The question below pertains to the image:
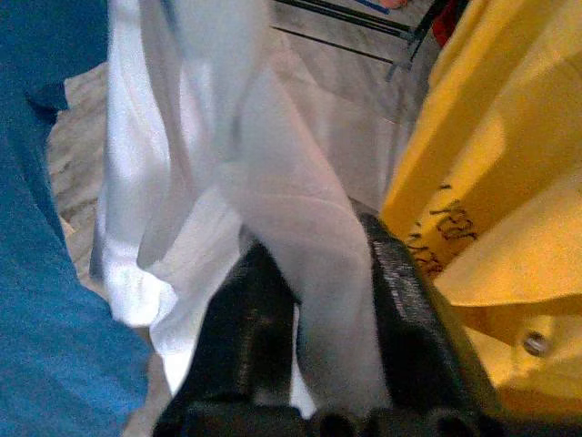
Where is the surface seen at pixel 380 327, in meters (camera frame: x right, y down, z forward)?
(0.015, 0.019, 0.062)

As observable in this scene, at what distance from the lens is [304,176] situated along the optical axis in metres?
0.065

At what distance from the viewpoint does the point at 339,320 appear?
6.2cm

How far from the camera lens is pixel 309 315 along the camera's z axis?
6.4 centimetres

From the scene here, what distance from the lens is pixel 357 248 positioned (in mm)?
63

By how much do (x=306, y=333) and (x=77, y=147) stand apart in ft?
3.484

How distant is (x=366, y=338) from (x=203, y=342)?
1.05 inches

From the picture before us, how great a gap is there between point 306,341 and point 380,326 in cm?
1.3

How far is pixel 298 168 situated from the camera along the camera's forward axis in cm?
6.5

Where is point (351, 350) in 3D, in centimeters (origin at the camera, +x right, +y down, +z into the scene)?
(1.0, 2.3, 6.2)

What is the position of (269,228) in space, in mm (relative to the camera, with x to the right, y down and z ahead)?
(-4, 2, 66)

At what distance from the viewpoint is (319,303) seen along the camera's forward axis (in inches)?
2.47

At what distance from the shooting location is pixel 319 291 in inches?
2.46

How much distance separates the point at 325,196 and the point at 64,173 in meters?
1.025

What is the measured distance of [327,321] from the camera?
6.2 cm

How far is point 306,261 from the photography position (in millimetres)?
63
